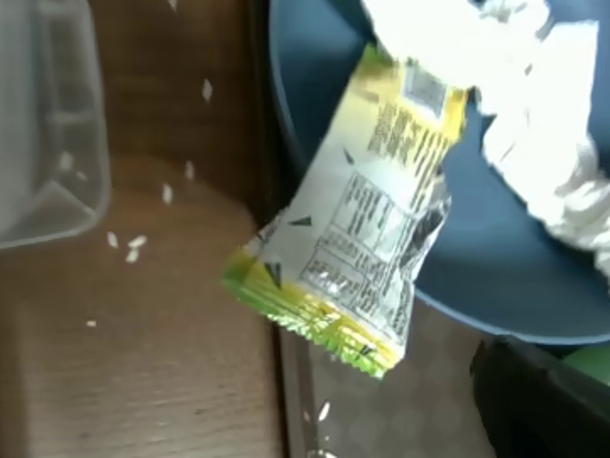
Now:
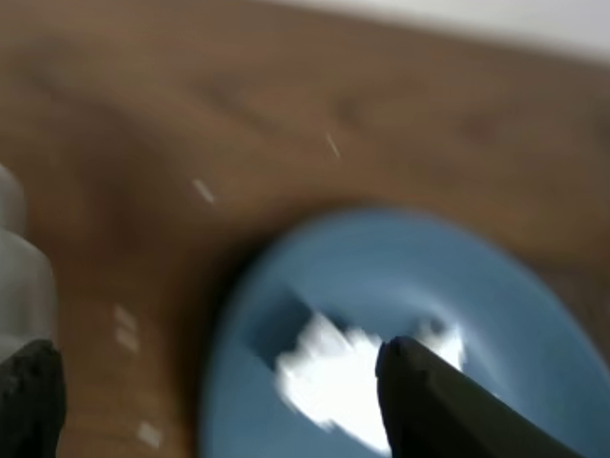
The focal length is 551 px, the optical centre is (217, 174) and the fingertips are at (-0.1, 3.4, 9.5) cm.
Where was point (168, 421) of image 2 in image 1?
[229, 78]
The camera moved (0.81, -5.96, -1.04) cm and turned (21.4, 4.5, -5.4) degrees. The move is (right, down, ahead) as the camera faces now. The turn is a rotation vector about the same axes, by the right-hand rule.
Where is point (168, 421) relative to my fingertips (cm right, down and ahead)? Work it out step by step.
Same point in image 1: (229, 78)
Lens distortion: small
Corrected for the turn = (229, 78) rotated by (-21.4, -4.5, 5.4) degrees = (184, 286)
Disparity in y = 286 - 421 = -135 px
Pixels from centre = 286 - 174 = 112 px
Depth = (focal length * move down - pixels from centre * move ahead) / disparity = (551 * (-5.96) - 112 * (-1.04)) / (-135) = (-3283.96 - (-116.48)) / (-135) = -3167.48 / (-135) = 23.5 cm
Right of the camera = (x - centre x) * depth / focal length = (168 - 217) * 23.5 / 551 = -2.1 cm
Down from the camera = (y - centre y) * depth / focal length = (421 - 174) * 23.5 / 551 = 10.5 cm
Offset = (right, down, depth) - fingertips = (-2.1, 10.5, 23.5) - (-0.1, 3.4, 9.5) = (-2.0, 7.1, 14.0) cm
Is that point where the fingertips would close? no
